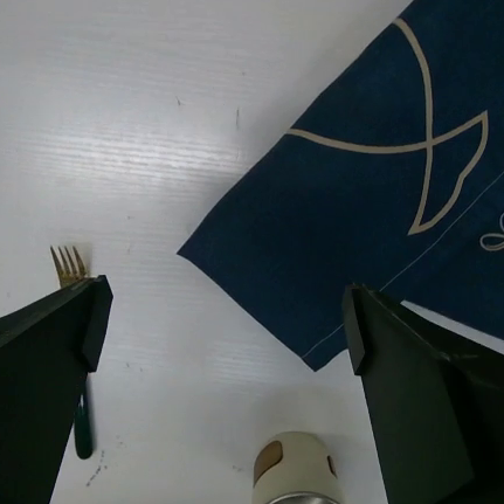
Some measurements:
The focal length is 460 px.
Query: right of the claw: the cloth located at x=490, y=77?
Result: yep
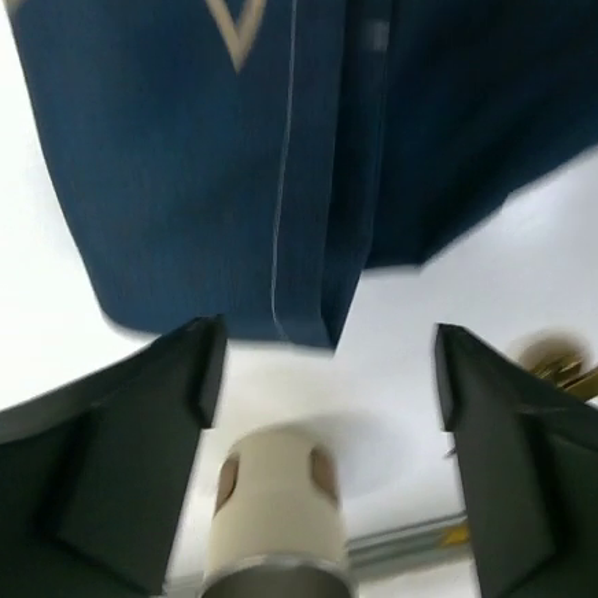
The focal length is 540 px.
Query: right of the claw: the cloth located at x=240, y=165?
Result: nope
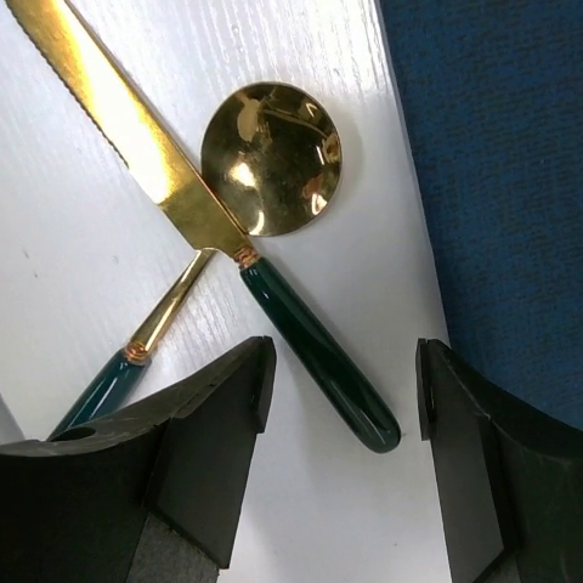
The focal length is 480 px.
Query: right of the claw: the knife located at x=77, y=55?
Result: nope
